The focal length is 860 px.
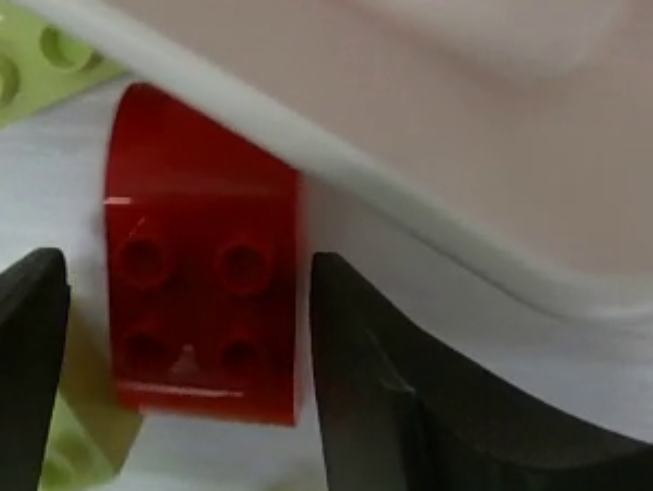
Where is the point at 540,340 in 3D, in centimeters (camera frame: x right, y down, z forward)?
(3.7, 1.6, 15.9)

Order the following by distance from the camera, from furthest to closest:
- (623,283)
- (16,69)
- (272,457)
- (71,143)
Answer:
(272,457) > (71,143) > (16,69) > (623,283)

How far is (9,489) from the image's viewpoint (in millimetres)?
110

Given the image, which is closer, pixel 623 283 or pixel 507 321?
pixel 623 283

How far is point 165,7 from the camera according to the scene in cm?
9.3

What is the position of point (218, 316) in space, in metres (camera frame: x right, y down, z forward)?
(-0.017, 0.011, 0.137)

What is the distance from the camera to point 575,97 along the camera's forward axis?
13.4 centimetres

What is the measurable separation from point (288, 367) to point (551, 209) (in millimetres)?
57

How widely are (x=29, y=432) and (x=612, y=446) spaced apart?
0.080 m

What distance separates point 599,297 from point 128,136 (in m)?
0.072

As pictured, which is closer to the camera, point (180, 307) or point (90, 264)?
point (180, 307)

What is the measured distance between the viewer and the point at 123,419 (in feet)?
0.525

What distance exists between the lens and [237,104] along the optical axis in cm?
8.5

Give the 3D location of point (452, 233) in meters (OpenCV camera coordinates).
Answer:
(0.012, -0.001, 0.089)

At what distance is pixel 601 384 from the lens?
161mm

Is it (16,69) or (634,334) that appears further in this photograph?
(634,334)

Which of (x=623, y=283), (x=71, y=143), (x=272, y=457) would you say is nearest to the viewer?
(x=623, y=283)

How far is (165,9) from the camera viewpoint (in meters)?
0.092

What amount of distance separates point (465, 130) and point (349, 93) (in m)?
0.019

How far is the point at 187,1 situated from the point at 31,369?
0.057 m

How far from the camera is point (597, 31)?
0.450ft

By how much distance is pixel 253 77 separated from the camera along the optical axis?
8.8cm

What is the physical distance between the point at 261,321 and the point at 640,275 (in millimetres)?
62
